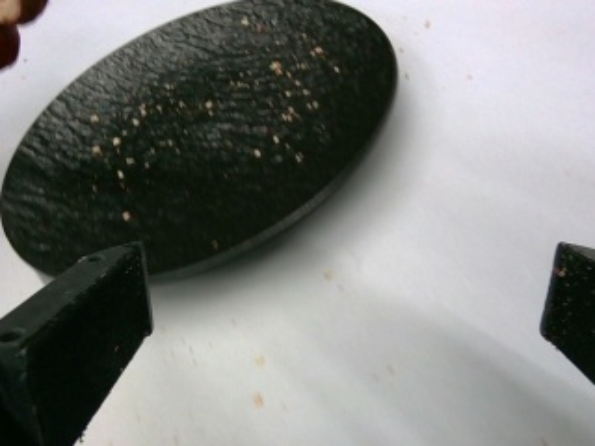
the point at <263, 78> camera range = 22.6 centimeters.
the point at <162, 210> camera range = 18.4 centimeters.
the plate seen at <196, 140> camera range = 21.3 centimeters.
